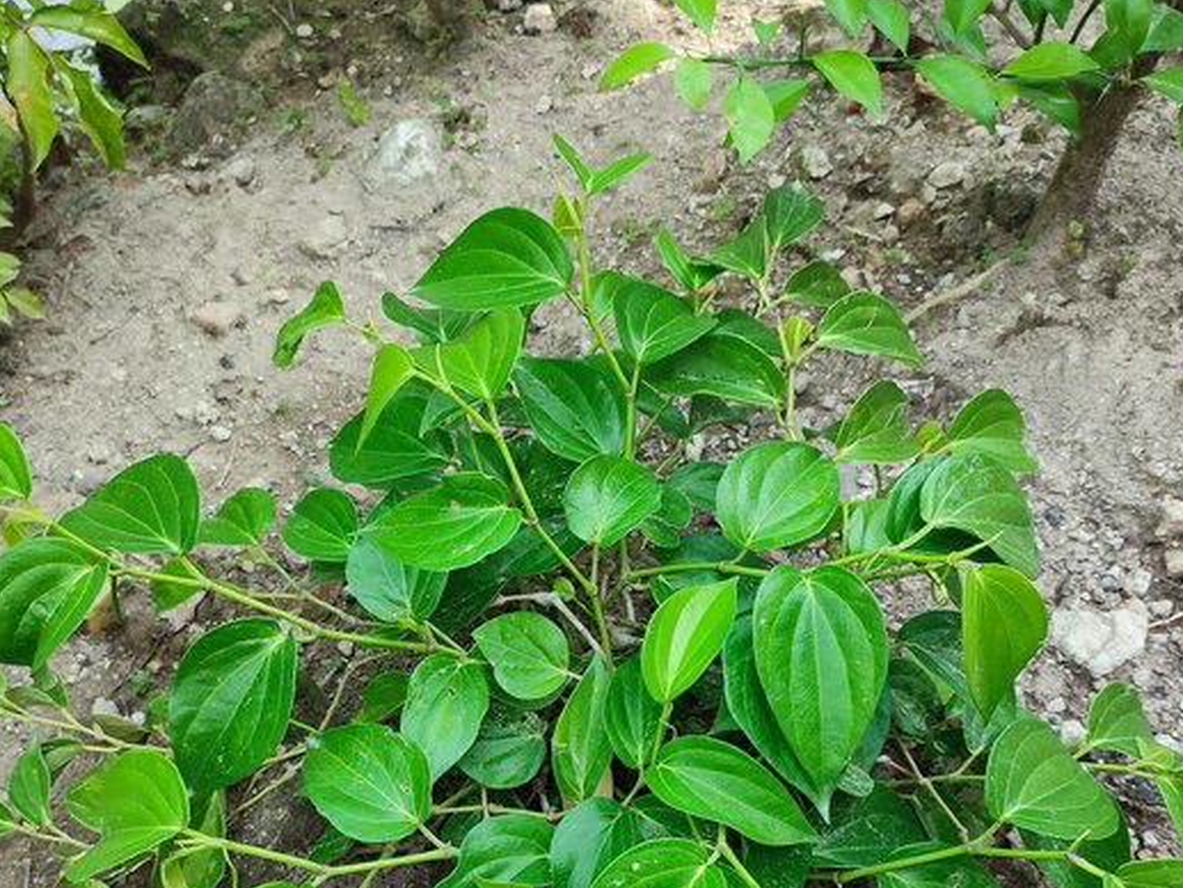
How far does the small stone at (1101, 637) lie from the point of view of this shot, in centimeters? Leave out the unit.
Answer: 96.1
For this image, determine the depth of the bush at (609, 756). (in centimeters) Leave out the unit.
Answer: 78.4
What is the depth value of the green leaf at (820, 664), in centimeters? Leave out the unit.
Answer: 71.0
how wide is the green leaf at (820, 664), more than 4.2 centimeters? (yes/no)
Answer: yes
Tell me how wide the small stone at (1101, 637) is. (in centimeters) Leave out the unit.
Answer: 5.6
